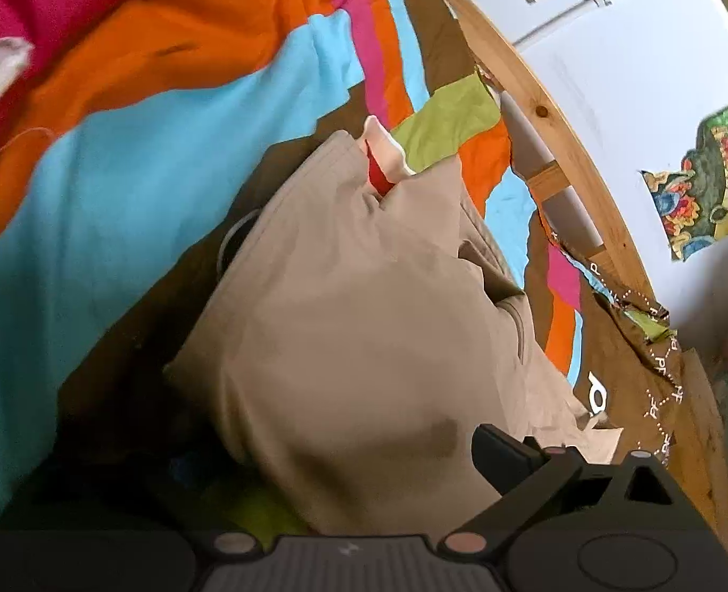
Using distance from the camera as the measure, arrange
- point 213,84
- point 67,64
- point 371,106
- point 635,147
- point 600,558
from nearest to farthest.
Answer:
point 600,558, point 67,64, point 213,84, point 371,106, point 635,147

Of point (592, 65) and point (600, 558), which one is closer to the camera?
point (600, 558)

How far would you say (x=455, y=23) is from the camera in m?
0.390

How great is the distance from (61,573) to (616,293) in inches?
30.85

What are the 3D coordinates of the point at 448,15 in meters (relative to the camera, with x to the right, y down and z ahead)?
(0.101, -0.334, 0.377)

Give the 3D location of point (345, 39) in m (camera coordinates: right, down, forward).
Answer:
(-0.013, -0.195, 0.255)

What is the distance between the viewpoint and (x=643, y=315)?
61.8 centimetres

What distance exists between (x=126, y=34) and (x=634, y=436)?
2.378 feet

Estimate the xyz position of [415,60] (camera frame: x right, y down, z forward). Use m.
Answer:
(0.053, -0.243, 0.355)

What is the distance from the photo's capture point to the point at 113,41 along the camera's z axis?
0.094 metres

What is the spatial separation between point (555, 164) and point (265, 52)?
557 millimetres

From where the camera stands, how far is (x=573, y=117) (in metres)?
0.580

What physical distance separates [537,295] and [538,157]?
0.267 m

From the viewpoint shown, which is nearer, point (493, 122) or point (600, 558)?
point (600, 558)

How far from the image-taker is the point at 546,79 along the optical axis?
55.6 centimetres

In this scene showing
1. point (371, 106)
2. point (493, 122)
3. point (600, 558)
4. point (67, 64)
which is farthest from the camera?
point (493, 122)

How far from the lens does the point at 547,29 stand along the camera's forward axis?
50.2 cm

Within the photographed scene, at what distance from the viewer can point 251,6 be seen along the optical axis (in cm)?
14.7

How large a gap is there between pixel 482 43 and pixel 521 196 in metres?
0.245

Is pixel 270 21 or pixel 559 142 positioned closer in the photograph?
pixel 270 21

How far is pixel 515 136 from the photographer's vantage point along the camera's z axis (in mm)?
580

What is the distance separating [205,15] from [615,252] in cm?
72.6

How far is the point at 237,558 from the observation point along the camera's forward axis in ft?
0.169
